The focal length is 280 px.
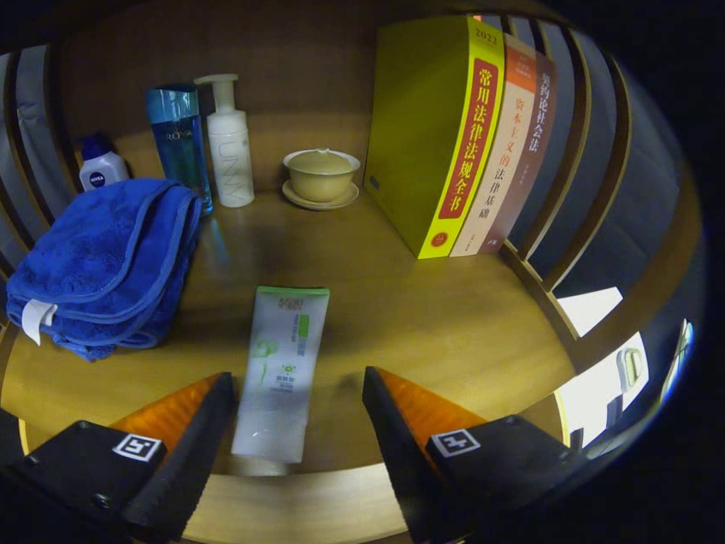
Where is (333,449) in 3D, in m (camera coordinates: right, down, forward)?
(-0.011, 0.129, 0.144)

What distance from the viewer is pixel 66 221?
0.467ft

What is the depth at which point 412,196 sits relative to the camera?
0.28 metres

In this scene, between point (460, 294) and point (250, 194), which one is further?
point (250, 194)

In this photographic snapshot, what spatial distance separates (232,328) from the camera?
19.4 cm

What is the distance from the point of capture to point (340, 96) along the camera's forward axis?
278 mm

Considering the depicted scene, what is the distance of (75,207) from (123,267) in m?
0.13

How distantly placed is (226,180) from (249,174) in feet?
0.10

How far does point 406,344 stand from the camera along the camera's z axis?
0.21m

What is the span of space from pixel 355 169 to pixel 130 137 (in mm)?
292

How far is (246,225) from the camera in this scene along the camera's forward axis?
0.29 metres

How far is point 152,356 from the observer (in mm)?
159

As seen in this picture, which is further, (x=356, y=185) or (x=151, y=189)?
(x=356, y=185)

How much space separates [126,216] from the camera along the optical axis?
15.4cm

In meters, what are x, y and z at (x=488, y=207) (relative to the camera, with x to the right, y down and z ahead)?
(0.130, -0.072, 0.256)

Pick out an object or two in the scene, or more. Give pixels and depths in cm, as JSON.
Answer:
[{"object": "wooden countertop", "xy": [429, 316], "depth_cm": 23.6}, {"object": "folded blue towel", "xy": [108, 266], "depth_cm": 13.7}, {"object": "white pump bottle", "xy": [229, 142], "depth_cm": 24.8}, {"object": "tall blue bottle", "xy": [179, 147], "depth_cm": 21.3}, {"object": "white tube", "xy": [284, 369], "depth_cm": 17.6}, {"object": "small white bottle", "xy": [102, 168], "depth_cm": 20.3}]

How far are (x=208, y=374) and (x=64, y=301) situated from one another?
130mm

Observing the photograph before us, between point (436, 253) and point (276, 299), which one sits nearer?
point (276, 299)
